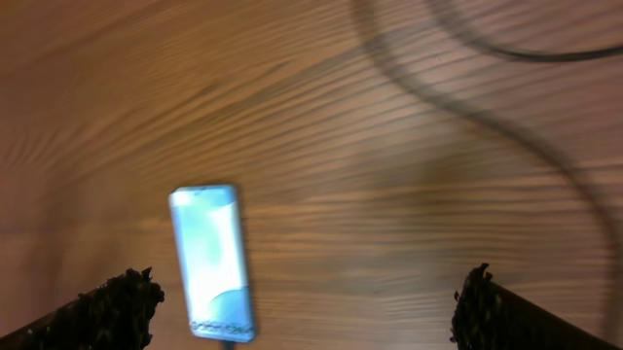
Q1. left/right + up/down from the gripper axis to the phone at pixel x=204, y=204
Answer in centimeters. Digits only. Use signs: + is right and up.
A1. [-10.2, -8.3]

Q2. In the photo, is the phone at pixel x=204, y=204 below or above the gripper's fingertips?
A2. above

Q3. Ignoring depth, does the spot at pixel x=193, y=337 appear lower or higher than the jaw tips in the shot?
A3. lower

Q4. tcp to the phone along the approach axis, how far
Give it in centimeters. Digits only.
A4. 19.3

